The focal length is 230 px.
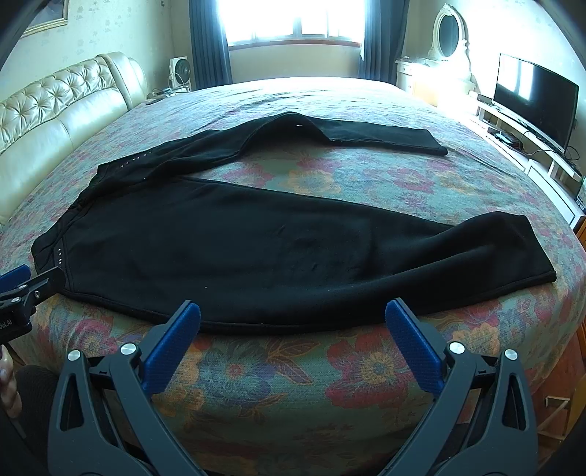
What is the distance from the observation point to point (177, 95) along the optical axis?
1.27 m

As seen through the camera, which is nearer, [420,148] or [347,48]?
[420,148]

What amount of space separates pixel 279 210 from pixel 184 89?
229.3cm

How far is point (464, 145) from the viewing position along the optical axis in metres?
0.45

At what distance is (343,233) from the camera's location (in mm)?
233

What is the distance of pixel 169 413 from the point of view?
0.11 metres

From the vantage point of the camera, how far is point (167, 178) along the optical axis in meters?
0.33

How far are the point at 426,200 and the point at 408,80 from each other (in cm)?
293.1

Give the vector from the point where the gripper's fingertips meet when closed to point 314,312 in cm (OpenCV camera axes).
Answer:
(1.5, 2.0, 3.6)

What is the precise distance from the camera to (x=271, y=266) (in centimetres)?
20.6

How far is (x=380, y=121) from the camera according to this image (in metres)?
0.52

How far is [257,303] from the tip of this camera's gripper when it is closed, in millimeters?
57

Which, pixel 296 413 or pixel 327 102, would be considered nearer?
pixel 296 413

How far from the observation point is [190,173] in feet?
1.14

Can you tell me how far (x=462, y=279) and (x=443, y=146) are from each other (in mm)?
380

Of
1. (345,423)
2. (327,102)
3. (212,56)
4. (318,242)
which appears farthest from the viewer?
(212,56)

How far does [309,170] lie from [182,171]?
0.713ft

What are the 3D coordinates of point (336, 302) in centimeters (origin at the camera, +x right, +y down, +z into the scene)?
(3.3, 5.0, 16.8)

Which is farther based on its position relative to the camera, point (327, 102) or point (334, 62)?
point (334, 62)

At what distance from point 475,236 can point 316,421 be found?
9.77 inches

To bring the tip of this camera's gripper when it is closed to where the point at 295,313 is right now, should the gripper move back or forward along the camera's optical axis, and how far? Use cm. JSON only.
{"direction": "forward", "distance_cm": 3.6}

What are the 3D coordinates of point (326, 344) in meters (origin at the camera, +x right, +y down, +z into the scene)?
(0.024, 0.079, 0.152)

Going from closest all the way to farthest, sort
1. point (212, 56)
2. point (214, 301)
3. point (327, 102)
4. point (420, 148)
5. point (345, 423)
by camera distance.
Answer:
point (345, 423)
point (214, 301)
point (420, 148)
point (327, 102)
point (212, 56)

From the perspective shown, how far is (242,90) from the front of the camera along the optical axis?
0.95m

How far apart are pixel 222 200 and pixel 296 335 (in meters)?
0.20

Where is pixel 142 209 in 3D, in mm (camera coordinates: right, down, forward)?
(-224, -42, 277)

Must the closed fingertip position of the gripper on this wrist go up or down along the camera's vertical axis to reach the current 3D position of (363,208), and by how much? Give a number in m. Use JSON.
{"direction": "up", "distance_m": 0.072}
